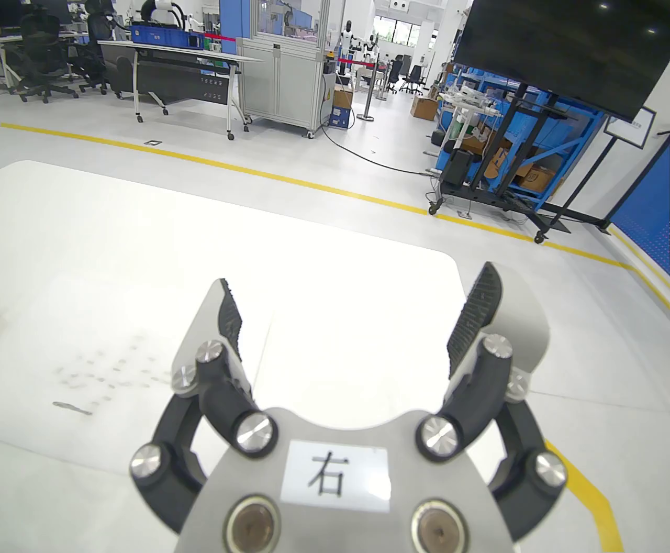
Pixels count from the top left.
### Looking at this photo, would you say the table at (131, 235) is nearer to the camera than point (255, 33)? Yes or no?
Yes.

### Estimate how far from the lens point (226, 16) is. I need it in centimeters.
528.9 centimeters.

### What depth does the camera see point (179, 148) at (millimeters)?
2245 millimeters.

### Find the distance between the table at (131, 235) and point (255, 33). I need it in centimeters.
337.5 centimeters.

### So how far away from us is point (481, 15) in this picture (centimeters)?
143.1 centimeters.

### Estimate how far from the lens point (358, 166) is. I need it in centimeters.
265.2 centimeters.

